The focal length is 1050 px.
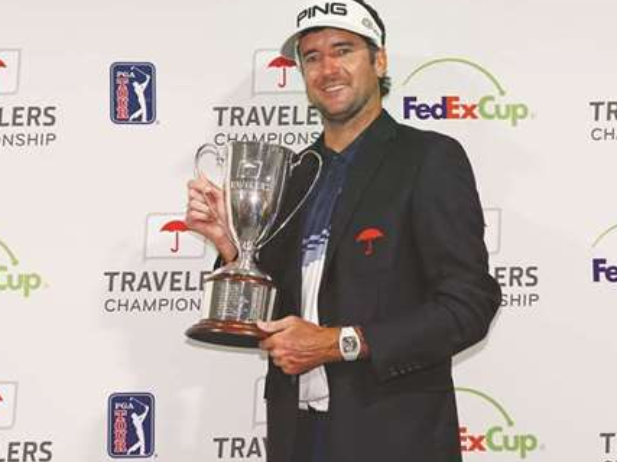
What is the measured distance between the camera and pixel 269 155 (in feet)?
7.40

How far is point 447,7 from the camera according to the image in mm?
3175

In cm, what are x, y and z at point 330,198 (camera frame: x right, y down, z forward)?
(5, -7, 221)

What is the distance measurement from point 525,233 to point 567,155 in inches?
10.3

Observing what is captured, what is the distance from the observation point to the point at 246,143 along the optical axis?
2250 mm

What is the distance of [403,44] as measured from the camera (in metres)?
3.17

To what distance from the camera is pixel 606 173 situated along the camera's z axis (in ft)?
10.1

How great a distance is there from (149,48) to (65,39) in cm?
27

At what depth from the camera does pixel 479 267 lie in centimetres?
203

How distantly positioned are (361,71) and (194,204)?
0.47 m

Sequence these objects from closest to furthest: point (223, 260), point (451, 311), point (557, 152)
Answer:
point (451, 311) < point (223, 260) < point (557, 152)

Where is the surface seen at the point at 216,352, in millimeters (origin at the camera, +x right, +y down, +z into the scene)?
(-273, 361, 3109)

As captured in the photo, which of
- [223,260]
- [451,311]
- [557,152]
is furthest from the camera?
[557,152]

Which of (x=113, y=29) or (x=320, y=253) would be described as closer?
(x=320, y=253)

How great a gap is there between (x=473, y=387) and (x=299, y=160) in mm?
1051

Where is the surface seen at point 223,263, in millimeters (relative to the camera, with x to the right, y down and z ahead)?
(-194, 74, 2390)

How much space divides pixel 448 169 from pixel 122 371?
1402 mm

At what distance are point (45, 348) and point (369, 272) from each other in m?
1.41

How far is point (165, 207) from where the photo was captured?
3160mm

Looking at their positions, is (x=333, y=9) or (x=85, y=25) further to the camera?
(x=85, y=25)

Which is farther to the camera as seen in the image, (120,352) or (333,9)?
(120,352)

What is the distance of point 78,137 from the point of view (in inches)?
126

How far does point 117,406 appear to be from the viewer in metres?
3.09
